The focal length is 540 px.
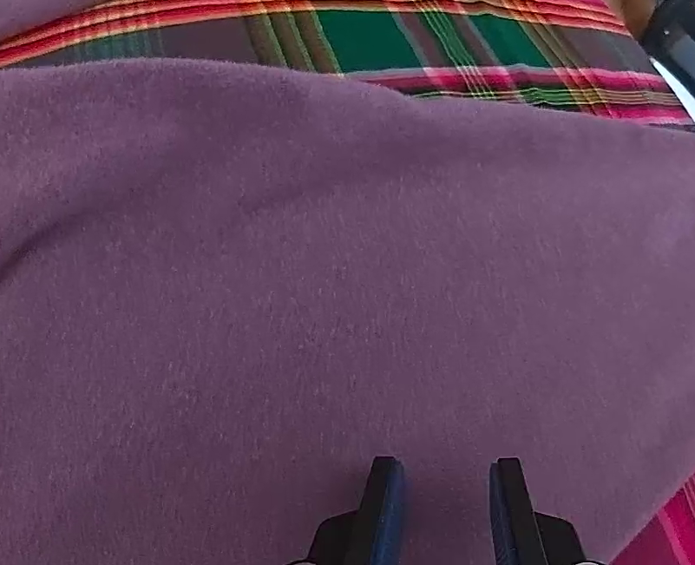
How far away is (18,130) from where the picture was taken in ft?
0.36

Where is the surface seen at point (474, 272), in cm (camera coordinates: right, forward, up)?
(3.6, 15.0, 0.3)

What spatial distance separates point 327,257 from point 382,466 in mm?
55

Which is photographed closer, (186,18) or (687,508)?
(687,508)

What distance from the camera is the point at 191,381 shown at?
4.61 inches

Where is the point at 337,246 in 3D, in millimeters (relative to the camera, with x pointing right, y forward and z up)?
(-3, 139, 9)

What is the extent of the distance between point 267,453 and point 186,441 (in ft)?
0.06

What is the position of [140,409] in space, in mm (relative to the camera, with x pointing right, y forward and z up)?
(-47, 111, -27)

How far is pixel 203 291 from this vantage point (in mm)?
124

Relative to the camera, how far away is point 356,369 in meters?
0.13

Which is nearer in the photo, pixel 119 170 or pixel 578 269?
pixel 119 170

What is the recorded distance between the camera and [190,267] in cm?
12.5

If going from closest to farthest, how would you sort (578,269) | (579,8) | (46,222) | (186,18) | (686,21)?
(46,222) < (578,269) < (186,18) < (579,8) < (686,21)

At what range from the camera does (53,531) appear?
0.10 meters

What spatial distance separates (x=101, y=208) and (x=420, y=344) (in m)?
0.09

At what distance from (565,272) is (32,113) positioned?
0.16 meters

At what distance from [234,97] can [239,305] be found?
0.05 m

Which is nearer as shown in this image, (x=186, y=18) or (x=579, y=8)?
(x=186, y=18)

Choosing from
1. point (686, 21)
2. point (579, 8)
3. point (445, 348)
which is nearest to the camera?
point (445, 348)

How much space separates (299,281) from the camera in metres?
0.13

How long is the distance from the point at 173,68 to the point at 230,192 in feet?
0.12

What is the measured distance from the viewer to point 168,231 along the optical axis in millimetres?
125

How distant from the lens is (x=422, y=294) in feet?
0.47
